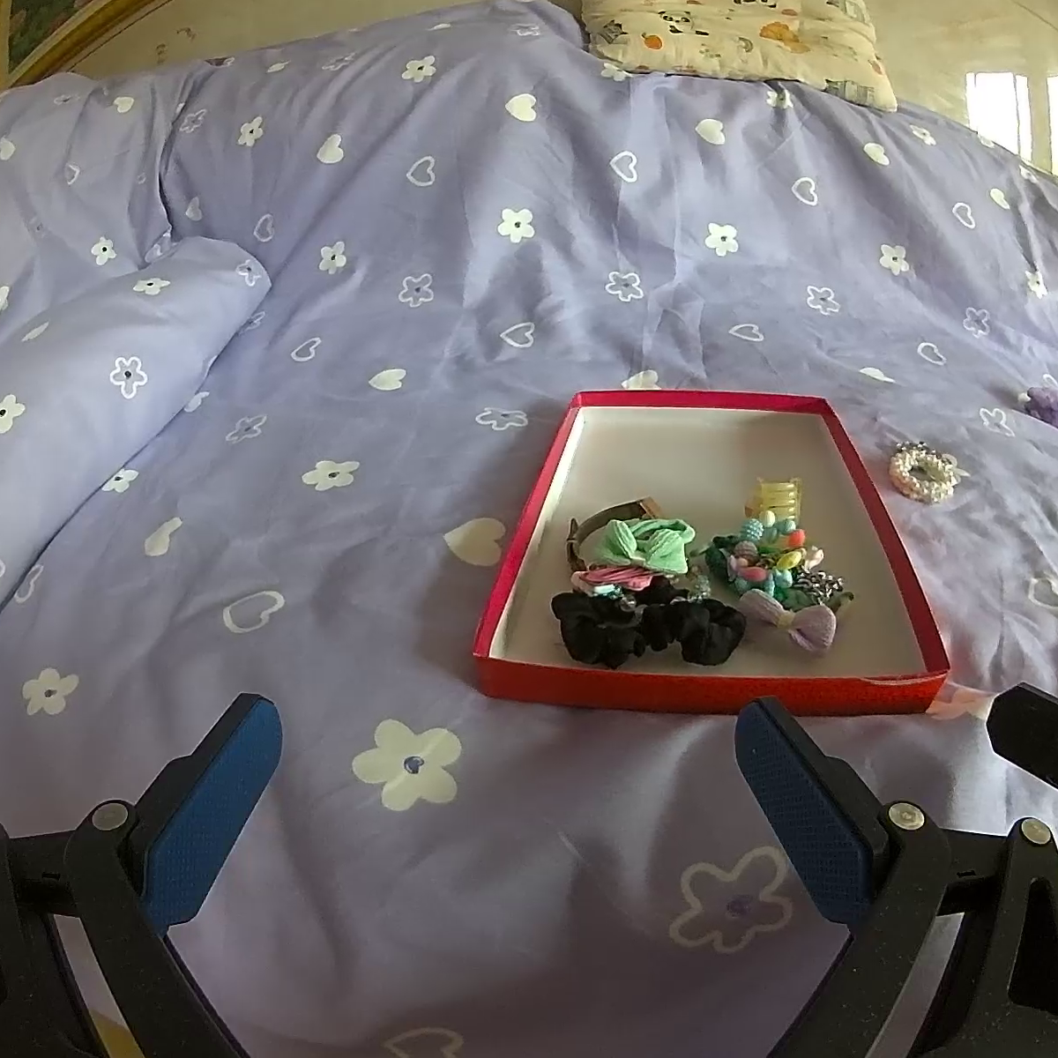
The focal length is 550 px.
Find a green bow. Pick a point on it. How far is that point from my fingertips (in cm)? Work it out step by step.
Where the fingertips would meet: pixel (507, 687), depth ≈ 13.1 cm
Green bow: pixel (653, 543), depth ≈ 25.3 cm
Forward = object depth − fingertip depth = 25.3 − 13.1 = 12.2 cm
Right of the fingertips ≈ 6.9 cm
Down from the fingertips ≈ -3.6 cm
Distance = √(forward² + right² + down²) = √(12.2² + 6.9² + (-3.6)²) = 14.5 cm
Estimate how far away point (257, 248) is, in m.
0.60
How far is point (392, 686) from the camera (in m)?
0.24
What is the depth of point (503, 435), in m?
0.42
